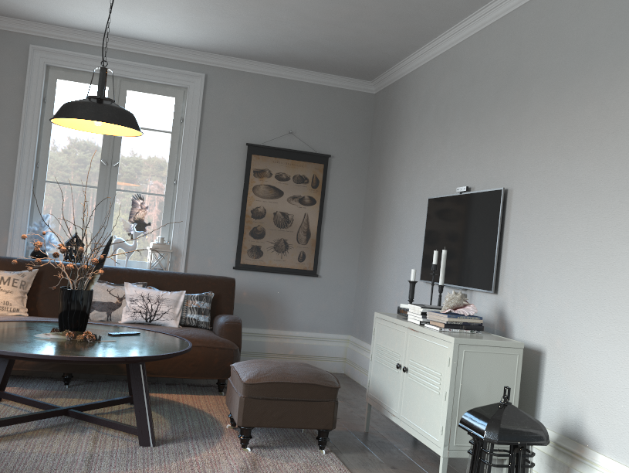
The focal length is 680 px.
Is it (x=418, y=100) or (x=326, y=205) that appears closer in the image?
(x=418, y=100)

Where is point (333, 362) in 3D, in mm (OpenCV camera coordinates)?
(181, 1175, 6359)

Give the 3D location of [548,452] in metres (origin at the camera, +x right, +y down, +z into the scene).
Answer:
(1.12, 1.03, 3.23)

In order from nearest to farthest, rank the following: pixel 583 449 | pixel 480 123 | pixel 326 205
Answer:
pixel 583 449 → pixel 480 123 → pixel 326 205

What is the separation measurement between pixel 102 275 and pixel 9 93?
5.80 feet

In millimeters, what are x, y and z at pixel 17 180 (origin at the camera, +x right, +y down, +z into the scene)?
(-2441, -459, 5701)

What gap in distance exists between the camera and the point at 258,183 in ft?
20.3

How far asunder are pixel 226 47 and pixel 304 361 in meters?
2.86

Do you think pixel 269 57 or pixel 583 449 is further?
pixel 269 57

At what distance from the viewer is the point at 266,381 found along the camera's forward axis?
3590 millimetres

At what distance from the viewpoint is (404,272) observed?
531 centimetres

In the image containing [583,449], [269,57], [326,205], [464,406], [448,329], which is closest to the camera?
[583,449]

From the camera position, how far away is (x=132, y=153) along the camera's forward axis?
6.00 m

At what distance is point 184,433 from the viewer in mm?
3842

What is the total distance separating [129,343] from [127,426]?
45cm

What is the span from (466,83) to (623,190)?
186 centimetres

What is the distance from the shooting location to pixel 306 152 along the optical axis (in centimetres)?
628

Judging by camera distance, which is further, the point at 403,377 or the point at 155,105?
the point at 155,105

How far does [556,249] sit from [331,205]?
3.20 m

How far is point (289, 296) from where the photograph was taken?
630cm

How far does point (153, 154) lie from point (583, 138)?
388cm

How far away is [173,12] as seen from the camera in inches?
200

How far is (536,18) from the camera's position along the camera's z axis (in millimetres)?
3809
